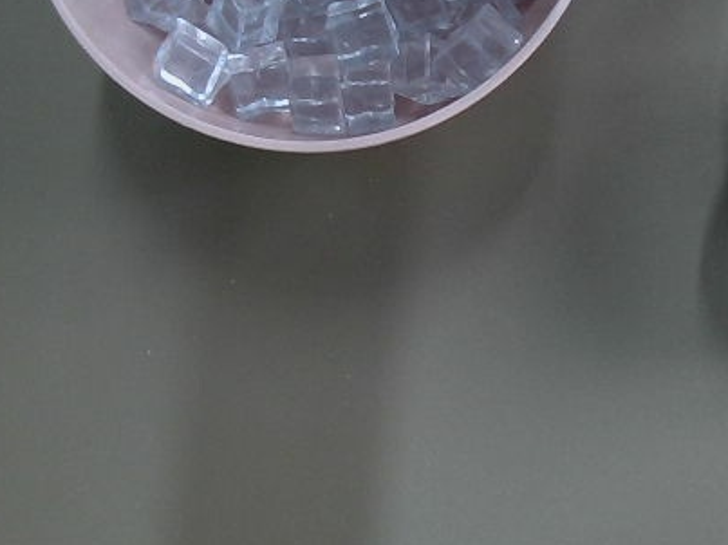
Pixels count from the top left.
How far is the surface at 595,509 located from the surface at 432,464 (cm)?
7.4
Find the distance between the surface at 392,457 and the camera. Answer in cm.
37.0
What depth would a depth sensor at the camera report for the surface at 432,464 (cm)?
36.8
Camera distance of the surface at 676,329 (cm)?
35.6
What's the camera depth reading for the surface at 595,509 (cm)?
35.8
